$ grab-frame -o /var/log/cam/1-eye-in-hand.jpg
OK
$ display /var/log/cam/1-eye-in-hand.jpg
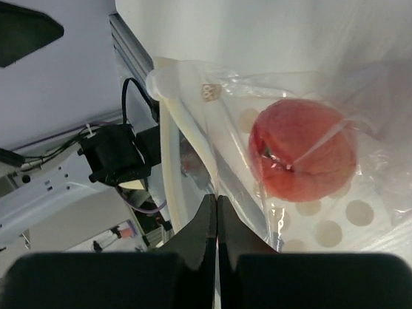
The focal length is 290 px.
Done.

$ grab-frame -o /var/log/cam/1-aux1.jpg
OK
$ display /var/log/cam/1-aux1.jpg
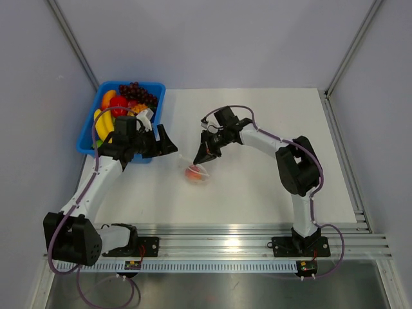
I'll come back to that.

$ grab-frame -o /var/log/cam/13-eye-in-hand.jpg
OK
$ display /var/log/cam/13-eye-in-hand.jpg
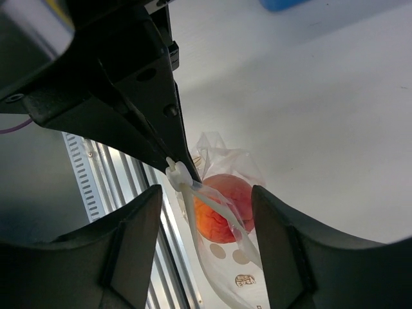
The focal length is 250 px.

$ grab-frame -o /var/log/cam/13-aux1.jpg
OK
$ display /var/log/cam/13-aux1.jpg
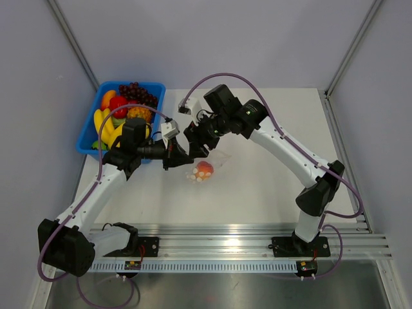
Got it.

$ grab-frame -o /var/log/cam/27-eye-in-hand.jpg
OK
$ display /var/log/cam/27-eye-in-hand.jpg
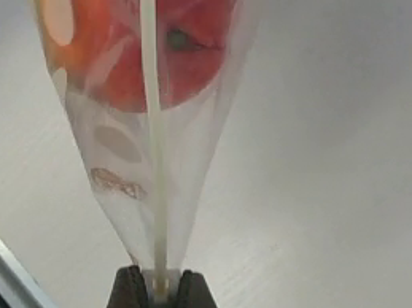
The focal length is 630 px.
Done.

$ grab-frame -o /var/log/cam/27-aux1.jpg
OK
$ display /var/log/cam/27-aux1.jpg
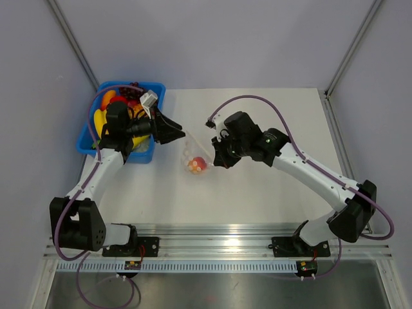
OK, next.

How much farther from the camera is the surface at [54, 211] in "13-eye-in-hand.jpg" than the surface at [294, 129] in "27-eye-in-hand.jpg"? 15.8 centimetres.
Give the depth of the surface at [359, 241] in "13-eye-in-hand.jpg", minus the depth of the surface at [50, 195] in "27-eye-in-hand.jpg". -30.6 centimetres.
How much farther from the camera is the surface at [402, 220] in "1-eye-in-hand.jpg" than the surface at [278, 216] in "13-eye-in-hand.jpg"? 9.2 centimetres.
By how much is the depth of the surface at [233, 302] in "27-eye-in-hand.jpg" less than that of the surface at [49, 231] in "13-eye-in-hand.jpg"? 15.4 centimetres.
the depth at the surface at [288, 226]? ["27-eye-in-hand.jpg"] Approximately 35.0 centimetres.
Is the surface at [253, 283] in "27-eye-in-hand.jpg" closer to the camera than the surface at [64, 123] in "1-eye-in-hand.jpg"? Yes.
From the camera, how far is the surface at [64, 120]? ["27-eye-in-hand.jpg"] Approximately 37.1 centimetres.
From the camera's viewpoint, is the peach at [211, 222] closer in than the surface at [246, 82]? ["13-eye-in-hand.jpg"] Yes.
